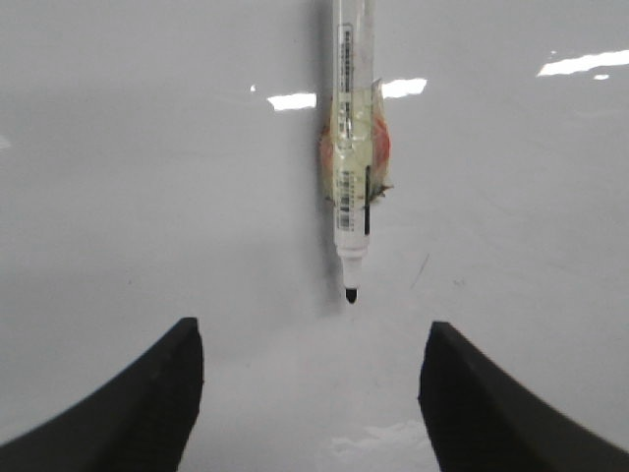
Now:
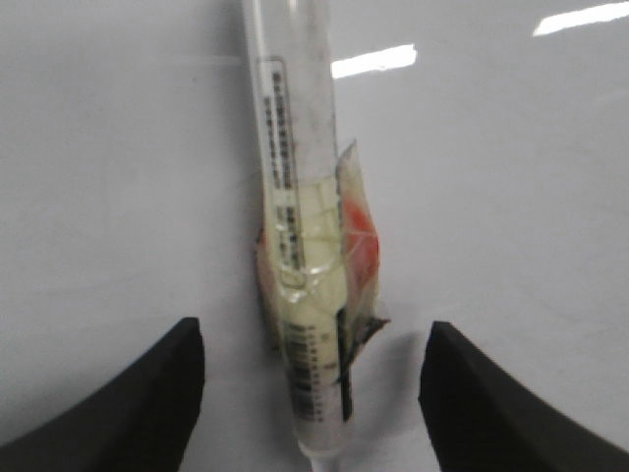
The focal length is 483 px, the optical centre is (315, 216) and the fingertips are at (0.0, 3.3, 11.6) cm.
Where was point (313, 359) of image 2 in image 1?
[351, 191]
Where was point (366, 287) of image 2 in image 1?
[381, 165]
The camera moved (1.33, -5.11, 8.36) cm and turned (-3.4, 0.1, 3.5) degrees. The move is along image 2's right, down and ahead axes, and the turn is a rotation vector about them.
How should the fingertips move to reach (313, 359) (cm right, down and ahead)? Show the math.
Match in image 1: (351, 191)
Lens distortion: small
With the camera's turn undone = (351, 191) rotated by (3.4, -0.1, -3.5) degrees = (348, 160)
Parallax in y = 160 − 359 = -199 px
Pixels from centre = 160 − 216 = -56 px
Depth = (focal length × move down − pixels from centre × move ahead) ÷ parallax = (483 × (-5.11) − (-56) × 8.36) ÷ (-199) = (-2468.13 − (-468.16)) ÷ (-199) = -1999.97 ÷ (-199) = 10.1 cm
Right of the camera = (x − centre x) × depth ÷ focal length = (313 − 315) × 10.1 ÷ 483 = 0.0 cm
Down from the camera = (y − centre y) × depth ÷ focal length = (359 − 216) × 10.1 ÷ 483 = 3.0 cm
From the fingertips = (right, down, depth) − fingertips = (0.0, 3.0, 10.1) − (0.0, 3.3, 11.6) = (0.0, -0.3, -1.5) cm
Would the fingertips close on that exact spot? yes
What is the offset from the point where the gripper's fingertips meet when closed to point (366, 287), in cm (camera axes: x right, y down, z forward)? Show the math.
Match in image 1: (381, 165)
Lens distortion: small
With the camera's turn undone = (381, 165) rotated by (3.4, -0.1, -3.5) degrees = (377, 132)
Parallax in y = 132 − 287 = -155 px
Pixels from centre = 132 − 216 = -84 px
Depth = (focal length × move down − pixels from centre × move ahead) ÷ parallax = (483 × (-5.11) − (-84) × 8.36) ÷ (-155) = (-2468.13 − (-702.24)) ÷ (-155) = -1765.89 ÷ (-155) = 11.4 cm
Right of the camera = (x − centre x) × depth ÷ focal length = (366 − 315) × 11.4 ÷ 483 = 1.2 cm
Down from the camera = (y − centre y) × depth ÷ focal length = (287 − 216) × 11.4 ÷ 483 = 1.7 cm
From the fingertips = (right, down, depth) − fingertips = (1.2, 1.7, 11.4) − (0.0, 3.3, 11.6) = (1.2, -1.6, -0.2) cm
Would the fingertips close on that exact spot? maybe
